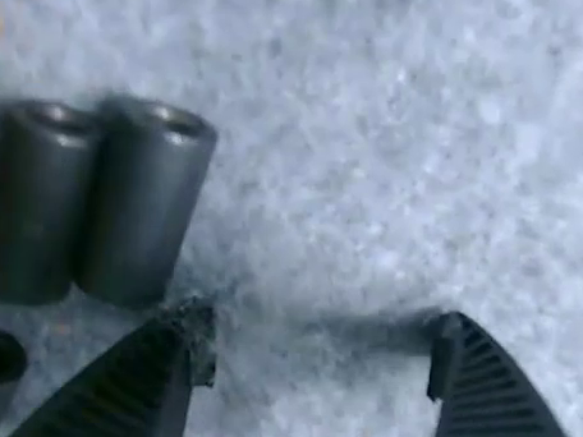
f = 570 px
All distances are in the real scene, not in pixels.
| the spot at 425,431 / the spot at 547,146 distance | 7.0 centimeters. |
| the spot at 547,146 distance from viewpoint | 11.2 centimeters. |
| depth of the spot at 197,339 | 11.2 centimeters. |
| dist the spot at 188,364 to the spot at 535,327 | 7.3 centimeters. |
